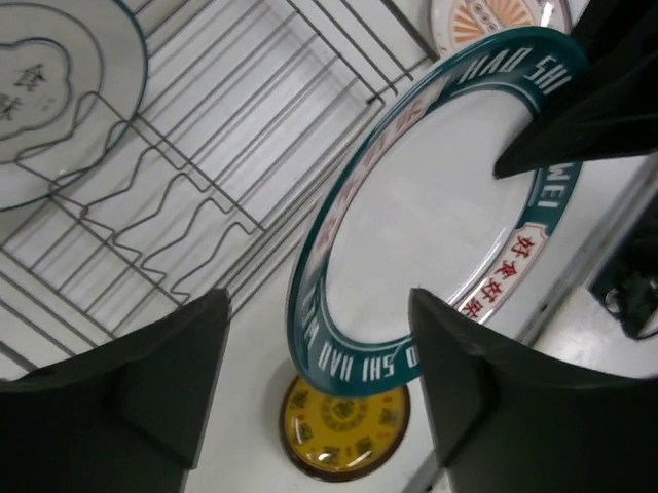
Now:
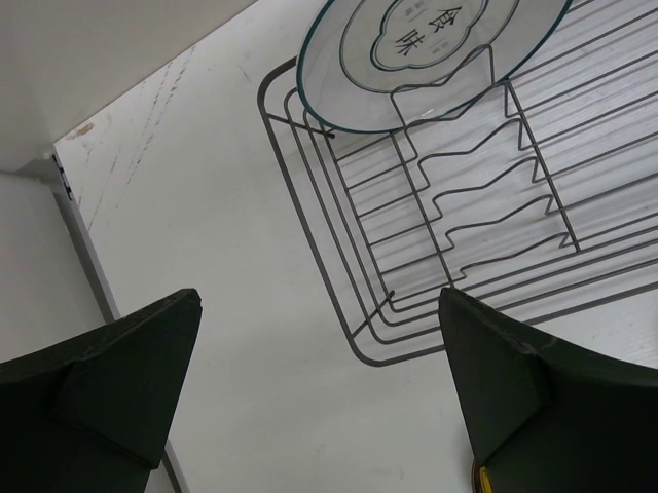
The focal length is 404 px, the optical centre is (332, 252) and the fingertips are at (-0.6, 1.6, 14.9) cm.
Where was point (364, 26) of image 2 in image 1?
out of view
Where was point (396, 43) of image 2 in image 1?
out of view
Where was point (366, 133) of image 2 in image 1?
[17, 207]
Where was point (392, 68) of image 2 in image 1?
[4, 136]
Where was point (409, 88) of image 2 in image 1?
[39, 149]
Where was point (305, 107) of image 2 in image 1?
out of view
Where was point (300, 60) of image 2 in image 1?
out of view
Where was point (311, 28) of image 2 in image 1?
out of view
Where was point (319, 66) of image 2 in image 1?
out of view
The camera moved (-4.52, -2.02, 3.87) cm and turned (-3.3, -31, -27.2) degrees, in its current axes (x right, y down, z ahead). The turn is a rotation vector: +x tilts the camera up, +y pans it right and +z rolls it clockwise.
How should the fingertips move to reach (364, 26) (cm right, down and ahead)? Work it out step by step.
Same point in image 1: out of view, so can't triangulate
Depth ≈ 26.6 cm
Right of the camera ≈ 2.2 cm
Down from the camera ≈ -15.1 cm
Offset = (right, down, depth) − fingertips = (2.2, -15.1, 26.6) − (-0.6, 1.6, 14.9) = (2.8, -16.7, 11.7) cm
If I closed now, would that point be between the fingertips? no
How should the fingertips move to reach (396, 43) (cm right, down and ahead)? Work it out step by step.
Same point in image 1: out of view, so can't triangulate
Depth ≈ 29.3 cm
Right of the camera ≈ 4.7 cm
Down from the camera ≈ -15.3 cm
Offset = (right, down, depth) − fingertips = (4.7, -15.3, 29.3) − (-0.6, 1.6, 14.9) = (5.3, -16.9, 14.4) cm
If I closed now, would that point be between the fingertips? no
